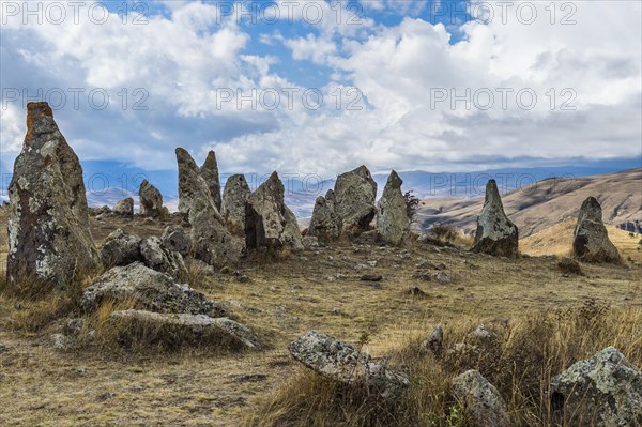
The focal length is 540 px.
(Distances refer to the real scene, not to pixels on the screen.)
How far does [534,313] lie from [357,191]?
1693 cm

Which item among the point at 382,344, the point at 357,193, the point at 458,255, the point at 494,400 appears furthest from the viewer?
the point at 357,193

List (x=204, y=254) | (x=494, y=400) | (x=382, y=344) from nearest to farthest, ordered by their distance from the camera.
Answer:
(x=494, y=400) → (x=382, y=344) → (x=204, y=254)

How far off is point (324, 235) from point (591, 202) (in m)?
13.1

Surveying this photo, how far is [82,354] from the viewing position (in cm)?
688

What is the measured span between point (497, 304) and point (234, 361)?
7109mm

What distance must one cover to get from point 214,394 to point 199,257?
1014cm

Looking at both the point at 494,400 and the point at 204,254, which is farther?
the point at 204,254

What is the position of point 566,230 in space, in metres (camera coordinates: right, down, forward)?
(15.54, 1.08, 34.28)

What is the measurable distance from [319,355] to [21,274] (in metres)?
7.52

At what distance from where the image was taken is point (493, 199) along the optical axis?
2427cm

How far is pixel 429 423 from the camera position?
4246mm

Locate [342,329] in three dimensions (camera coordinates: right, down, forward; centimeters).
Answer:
(38, 198, 930)

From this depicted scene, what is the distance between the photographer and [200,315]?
8016mm

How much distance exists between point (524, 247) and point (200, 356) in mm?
31387

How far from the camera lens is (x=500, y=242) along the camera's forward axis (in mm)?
23125

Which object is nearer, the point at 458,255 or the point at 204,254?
the point at 204,254

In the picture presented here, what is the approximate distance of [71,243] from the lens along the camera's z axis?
415 inches

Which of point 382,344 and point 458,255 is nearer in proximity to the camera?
point 382,344

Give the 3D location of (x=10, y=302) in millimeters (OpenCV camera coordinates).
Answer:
(-5321, 1520, 9273)

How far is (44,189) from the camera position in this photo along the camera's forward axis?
10641mm

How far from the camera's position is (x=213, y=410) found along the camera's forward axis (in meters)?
5.04

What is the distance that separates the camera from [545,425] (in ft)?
14.2
